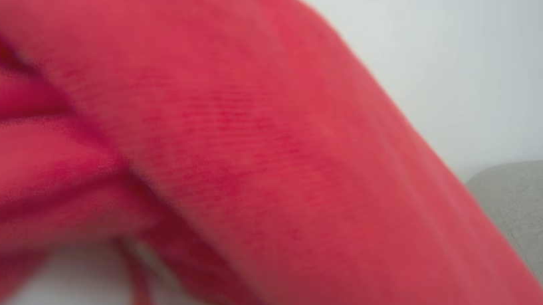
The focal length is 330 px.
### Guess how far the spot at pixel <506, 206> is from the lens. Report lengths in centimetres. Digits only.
36.0

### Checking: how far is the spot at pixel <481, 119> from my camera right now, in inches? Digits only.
19.6

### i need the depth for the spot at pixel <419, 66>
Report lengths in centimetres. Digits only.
49.5

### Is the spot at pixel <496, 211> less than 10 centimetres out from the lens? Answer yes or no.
no

